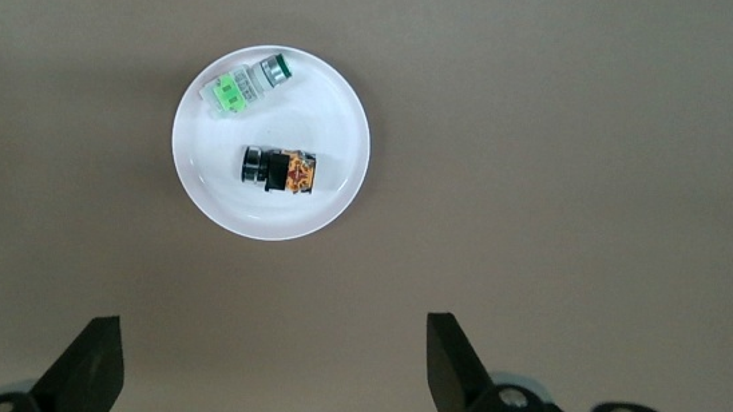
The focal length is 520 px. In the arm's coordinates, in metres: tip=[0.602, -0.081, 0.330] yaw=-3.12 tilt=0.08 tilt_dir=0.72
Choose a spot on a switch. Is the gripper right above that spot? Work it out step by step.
Switch: at (280, 170)
Where the gripper would land: (314, 140)
Offset right in the image ≈ -0.031 m
Offset up in the image ≈ -0.024 m
Image right, in the arm's axes = (cos(yaw), sin(yaw)) = (cos(-3.12), sin(-3.12)) = (-1.000, -0.022)
Image up, in the arm's axes = (-sin(yaw), cos(yaw)) = (0.022, -1.000)
Move = offset right × image right + offset up × image up = -0.031 × (-1.000, -0.022) + (-0.024) × (0.022, -1.000) = (0.030, 0.025) m
New position = tip + move = (0.602, -0.081) + (0.030, 0.025) = (0.632, -0.056) m
Distance to move = √(0.030² + 0.025²) = 0.039 m
Lined up (within 0.02 m)? 0.039 ≥ 0.02, so no
